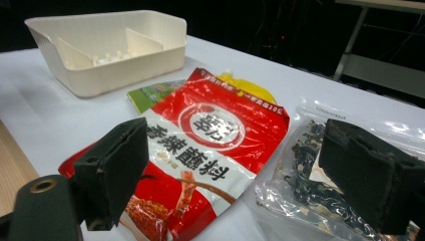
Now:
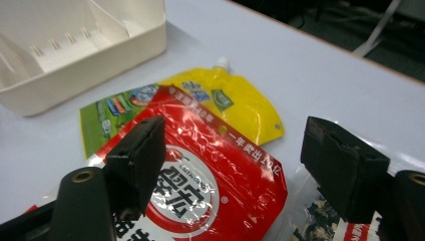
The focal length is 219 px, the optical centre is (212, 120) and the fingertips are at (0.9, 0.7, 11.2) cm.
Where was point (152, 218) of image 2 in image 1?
[199, 142]
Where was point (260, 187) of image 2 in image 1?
[272, 122]
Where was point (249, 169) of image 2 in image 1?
[262, 112]
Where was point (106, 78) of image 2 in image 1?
[143, 79]
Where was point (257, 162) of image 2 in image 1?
[266, 108]
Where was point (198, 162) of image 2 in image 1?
[226, 111]
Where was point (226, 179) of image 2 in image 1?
[247, 119]
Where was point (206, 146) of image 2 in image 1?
[231, 102]
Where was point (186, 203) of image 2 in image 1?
[221, 133]
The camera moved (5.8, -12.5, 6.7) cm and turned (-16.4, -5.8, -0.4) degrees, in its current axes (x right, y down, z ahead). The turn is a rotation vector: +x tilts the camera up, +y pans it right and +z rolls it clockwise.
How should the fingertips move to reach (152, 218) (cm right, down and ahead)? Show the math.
Same point in image 1: (199, 142)
Lens distortion: small
Without the rotation = (199, 142) rotated by (16.4, 5.8, 0.4) degrees = (221, 79)
Parallax in y = 79 - 218 = -139 px
Pixels from centre = 79 - 120 = -41 px
Depth = (focal length * move down - pixels from centre * move ahead) / parallax = (219 * (-12.5) - (-41) * 6.7) / (-139) = (-2737.5 - (-274.7)) / (-139) = -2462.8 / (-139) = 17.7 cm
Right of the camera = (x - centre x) * depth / focal length = (152 - 212) * 17.7 / 219 = -4.8 cm
Down from the camera = (y - centre y) * depth / focal length = (218 - 120) * 17.7 / 219 = 7.9 cm
Offset = (right, down, depth) - fingertips = (-4.8, 7.9, 17.7) - (0.9, 0.7, 11.2) = (-5.7, 7.2, 6.5) cm
Between the fingers? no
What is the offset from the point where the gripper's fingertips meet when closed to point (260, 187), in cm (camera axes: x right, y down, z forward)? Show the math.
Same point in image 1: (272, 122)
Lens distortion: small
Without the rotation = (272, 122) rotated by (16.4, 5.8, 0.4) degrees = (300, 57)
Parallax in y = 57 - 187 = -130 px
Pixels from centre = 57 - 120 = -63 px
Depth = (focal length * move down - pixels from centre * move ahead) / parallax = (219 * (-12.5) - (-63) * 6.7) / (-130) = (-2737.5 - (-422.1)) / (-130) = -2315.4 / (-130) = 17.8 cm
Right of the camera = (x - centre x) * depth / focal length = (260 - 212) * 17.8 / 219 = 3.9 cm
Down from the camera = (y - centre y) * depth / focal length = (187 - 120) * 17.8 / 219 = 5.4 cm
Offset = (right, down, depth) - fingertips = (3.9, 5.4, 17.8) - (0.9, 0.7, 11.2) = (3.0, 4.7, 6.6) cm
Between the fingers? no
